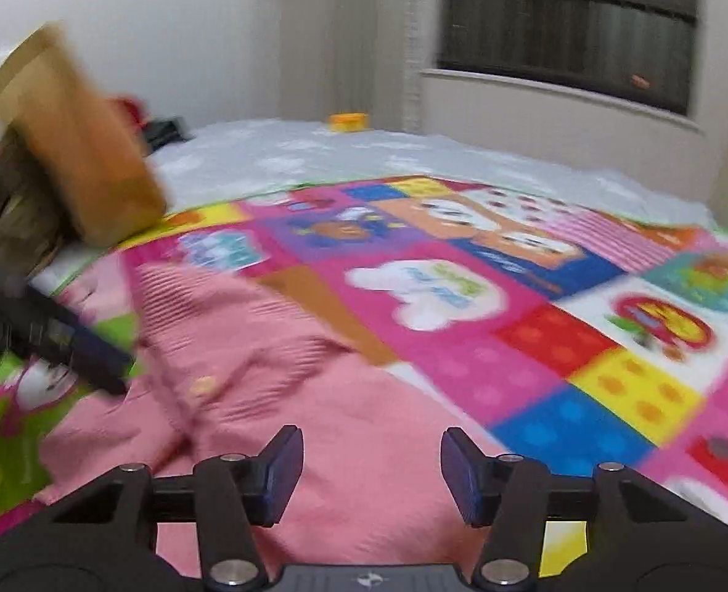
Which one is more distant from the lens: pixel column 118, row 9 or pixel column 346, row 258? pixel column 118, row 9
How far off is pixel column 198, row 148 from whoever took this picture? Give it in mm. 1274
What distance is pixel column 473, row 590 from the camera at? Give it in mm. 49
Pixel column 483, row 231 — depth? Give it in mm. 662
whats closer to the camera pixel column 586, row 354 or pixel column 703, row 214 pixel column 586, row 354
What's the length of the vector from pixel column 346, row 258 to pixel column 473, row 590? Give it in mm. 492
